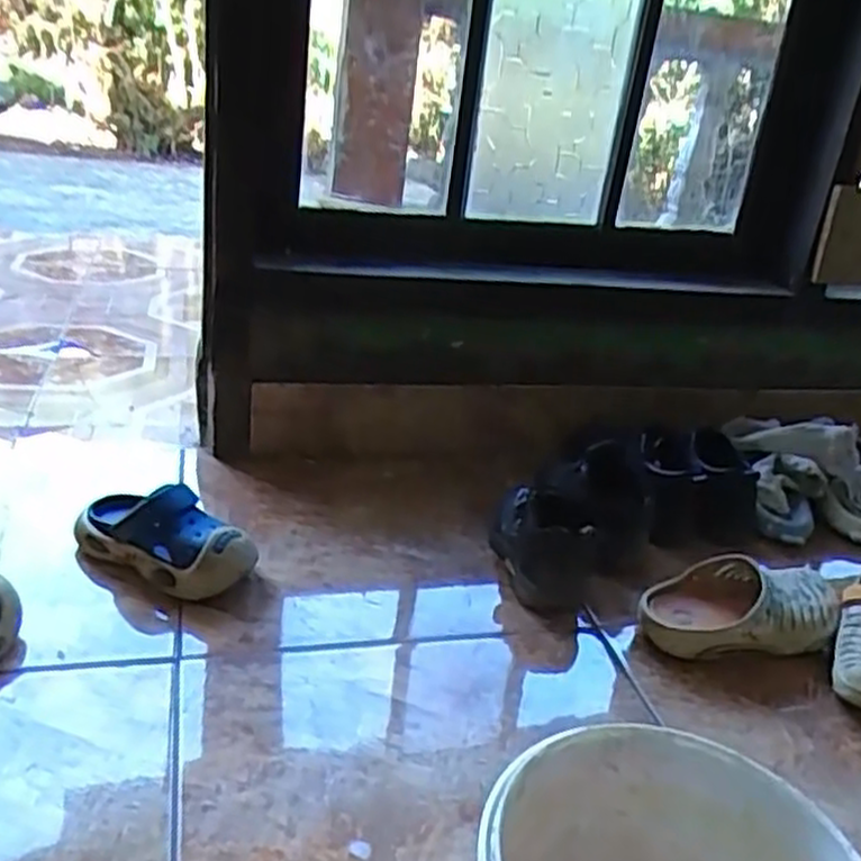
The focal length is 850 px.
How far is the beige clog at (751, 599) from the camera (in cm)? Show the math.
Opposite edges: (637, 609), (840, 600)
Physical span ≈ 20.4 cm
Apparent span = √((840 − 637)² + (609 − 600)²) = 203 px
Depth = focal length × physical span / apparent span = 850 × 20.4 / 203 = 85.4 cm
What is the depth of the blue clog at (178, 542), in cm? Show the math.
Opposite edges: (94, 501), (247, 575)
Physical span ≈ 17.2 cm
Apparent span = √((247 − 94)² + (575 − 501)²) = 170 px
Depth = focal length × physical span / apparent span = 850 × 17.2 / 170 = 86.0 cm
